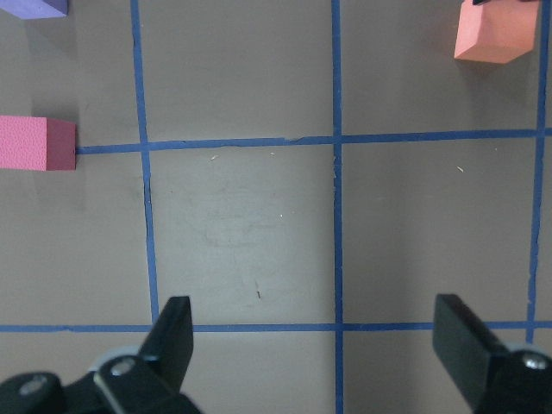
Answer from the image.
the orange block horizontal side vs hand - Right
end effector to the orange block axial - 29.5 cm
